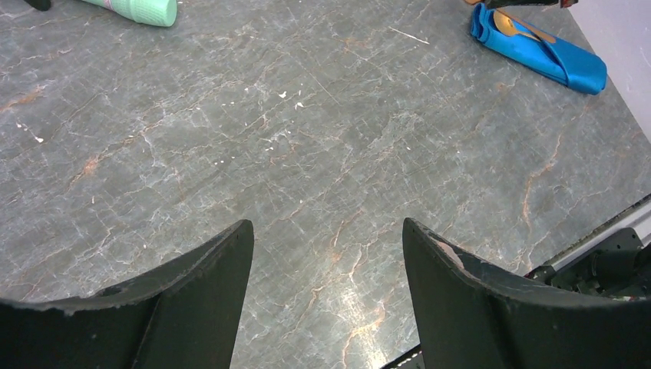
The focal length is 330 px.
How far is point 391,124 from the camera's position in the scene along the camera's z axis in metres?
0.46

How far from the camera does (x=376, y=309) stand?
390 millimetres

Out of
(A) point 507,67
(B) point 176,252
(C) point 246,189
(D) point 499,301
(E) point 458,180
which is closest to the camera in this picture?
(D) point 499,301

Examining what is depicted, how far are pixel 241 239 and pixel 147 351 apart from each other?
0.07 m

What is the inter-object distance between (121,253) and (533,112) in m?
0.61

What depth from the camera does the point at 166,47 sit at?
40.6cm

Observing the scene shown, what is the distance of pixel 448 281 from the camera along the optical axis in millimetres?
91

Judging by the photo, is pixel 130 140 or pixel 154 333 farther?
pixel 130 140

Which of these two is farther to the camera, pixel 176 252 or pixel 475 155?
pixel 475 155

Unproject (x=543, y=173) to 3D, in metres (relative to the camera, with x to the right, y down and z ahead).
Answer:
(0.329, -0.019, 0.510)

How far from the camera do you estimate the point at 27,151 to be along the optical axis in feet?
1.11

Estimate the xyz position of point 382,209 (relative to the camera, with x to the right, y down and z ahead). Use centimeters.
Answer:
(6.6, 3.1, 42.5)

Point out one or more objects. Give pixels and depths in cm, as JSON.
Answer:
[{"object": "table", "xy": [325, 231], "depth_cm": 39.9}]

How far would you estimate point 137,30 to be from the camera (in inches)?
15.82

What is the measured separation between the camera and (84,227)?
33.5cm

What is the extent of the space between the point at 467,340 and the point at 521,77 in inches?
23.39

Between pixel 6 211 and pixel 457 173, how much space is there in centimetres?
51.9

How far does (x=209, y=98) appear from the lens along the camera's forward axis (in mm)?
404
